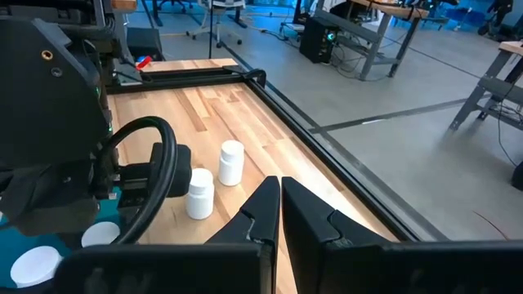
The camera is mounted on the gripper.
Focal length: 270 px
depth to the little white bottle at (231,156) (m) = 0.42
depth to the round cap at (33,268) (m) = 0.24
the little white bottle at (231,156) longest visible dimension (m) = 0.08
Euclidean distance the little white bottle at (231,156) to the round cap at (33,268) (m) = 0.26
